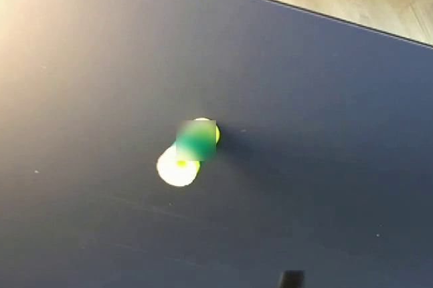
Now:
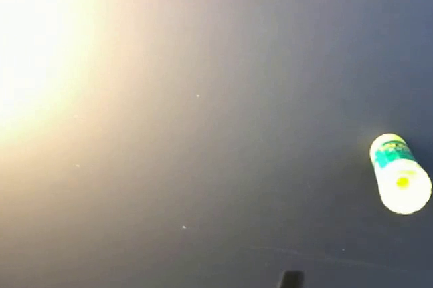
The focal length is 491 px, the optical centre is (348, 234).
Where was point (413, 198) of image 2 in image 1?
[186, 176]
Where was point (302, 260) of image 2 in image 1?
[136, 208]
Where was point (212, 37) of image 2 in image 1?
[58, 21]
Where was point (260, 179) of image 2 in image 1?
[100, 140]
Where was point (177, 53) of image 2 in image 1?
[27, 29]
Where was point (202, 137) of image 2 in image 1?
[50, 100]
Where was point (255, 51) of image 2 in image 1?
[94, 38]
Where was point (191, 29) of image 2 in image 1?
[39, 12]
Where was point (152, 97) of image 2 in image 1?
[6, 62]
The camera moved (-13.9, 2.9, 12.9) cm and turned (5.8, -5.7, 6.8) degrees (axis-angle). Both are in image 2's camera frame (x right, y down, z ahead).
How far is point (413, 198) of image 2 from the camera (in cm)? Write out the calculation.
Same point in image 1: (186, 176)
Lens distortion: small
With the camera's turn undone = (186, 176) rotated by (-5.8, 5.7, -6.8) degrees = (237, 243)
Shift in x = 237 - 413 = -176 px
Pixels from centre = 237 - 348 = -111 px
Depth = (focal length * move right - pixels from centre * move ahead) / shift = (491 * (-13.9) - (-111) * 12.9) / (-176) = (-6824.9 - (-1431.9)) / (-176) = -5393 / (-176) = 30.6 cm
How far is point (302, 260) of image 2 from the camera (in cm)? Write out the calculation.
Same point in image 1: (136, 208)
Lens distortion: small
With the camera's turn undone = (136, 208) rotated by (-5.8, 5.7, -6.8) degrees = (193, 279)
Shift in x = 193 - 302 = -109 px
Pixels from centre = 193 - 348 = -155 px
Depth = (focal length * move right - pixels from centre * move ahead) / shift = (491 * (-13.9) - (-155) * 12.9) / (-109) = (-6824.9 - (-1999.5)) / (-109) = -4825.4 / (-109) = 44.3 cm
